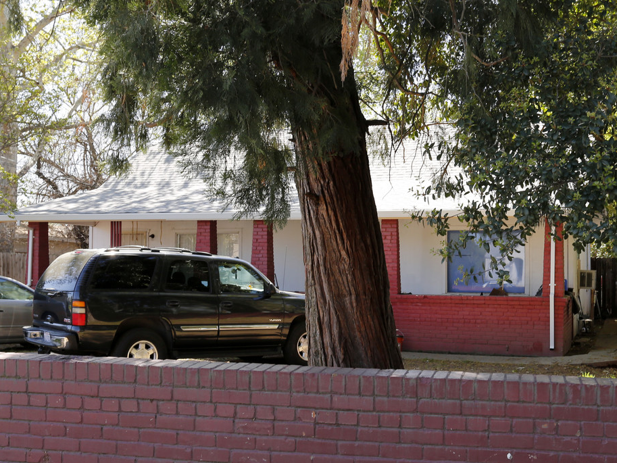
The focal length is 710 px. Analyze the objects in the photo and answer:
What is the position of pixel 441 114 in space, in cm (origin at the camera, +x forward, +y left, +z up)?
(808, -153, 134)

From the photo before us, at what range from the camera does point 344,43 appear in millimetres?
5215

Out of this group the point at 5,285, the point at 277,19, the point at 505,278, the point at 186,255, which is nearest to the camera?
the point at 505,278

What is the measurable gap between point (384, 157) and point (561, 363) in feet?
19.4

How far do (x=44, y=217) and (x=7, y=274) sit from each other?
7073 mm

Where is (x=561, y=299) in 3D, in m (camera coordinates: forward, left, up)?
(13.24, -4.78, -1.29)

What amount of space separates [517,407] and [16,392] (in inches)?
132

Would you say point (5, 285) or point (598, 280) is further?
point (598, 280)

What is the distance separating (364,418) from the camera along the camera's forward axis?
4.39 meters

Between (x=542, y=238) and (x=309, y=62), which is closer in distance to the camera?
(x=309, y=62)

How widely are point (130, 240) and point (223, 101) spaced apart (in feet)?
47.1

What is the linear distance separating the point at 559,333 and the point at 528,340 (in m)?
0.57

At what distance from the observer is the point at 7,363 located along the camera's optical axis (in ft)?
16.3

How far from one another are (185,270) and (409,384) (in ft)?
22.6

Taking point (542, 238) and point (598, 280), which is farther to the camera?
point (598, 280)

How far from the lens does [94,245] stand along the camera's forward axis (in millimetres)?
19101

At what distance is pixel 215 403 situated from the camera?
461cm

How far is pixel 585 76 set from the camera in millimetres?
5236

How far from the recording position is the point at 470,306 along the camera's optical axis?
13950 millimetres

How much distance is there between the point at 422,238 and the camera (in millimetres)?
16148

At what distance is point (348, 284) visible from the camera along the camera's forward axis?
6749 mm

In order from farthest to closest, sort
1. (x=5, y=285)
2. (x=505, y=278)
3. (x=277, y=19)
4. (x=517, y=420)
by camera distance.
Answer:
(x=5, y=285)
(x=277, y=19)
(x=505, y=278)
(x=517, y=420)

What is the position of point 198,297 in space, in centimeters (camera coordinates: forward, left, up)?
(1065, 165, -98)
